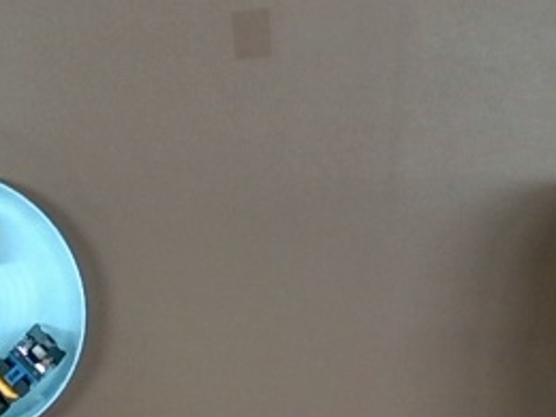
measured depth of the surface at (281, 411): 556 millimeters
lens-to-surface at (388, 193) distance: 555 millimeters
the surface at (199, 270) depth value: 551 millimeters
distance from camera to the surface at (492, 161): 557 millimeters
